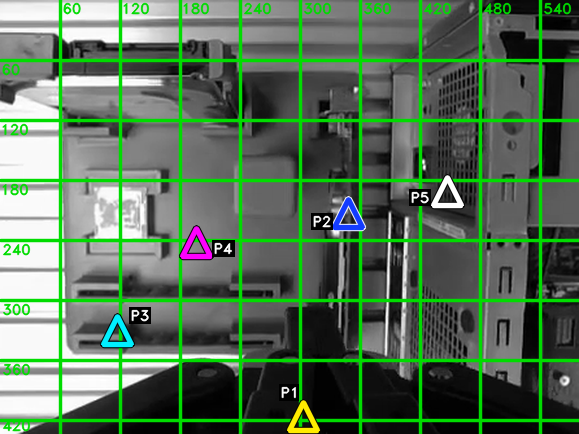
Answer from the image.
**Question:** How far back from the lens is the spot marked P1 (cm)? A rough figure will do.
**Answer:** I'd estimate 9 cm.

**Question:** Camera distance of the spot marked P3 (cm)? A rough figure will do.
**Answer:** 36 cm or so.

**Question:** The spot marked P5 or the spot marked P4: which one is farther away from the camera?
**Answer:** The spot marked P4, I'd say.

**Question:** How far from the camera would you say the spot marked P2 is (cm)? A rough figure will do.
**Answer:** 30 cm.

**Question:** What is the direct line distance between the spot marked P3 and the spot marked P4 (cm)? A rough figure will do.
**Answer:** 8 cm or so.

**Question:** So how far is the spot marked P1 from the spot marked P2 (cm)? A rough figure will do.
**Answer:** ~21 cm

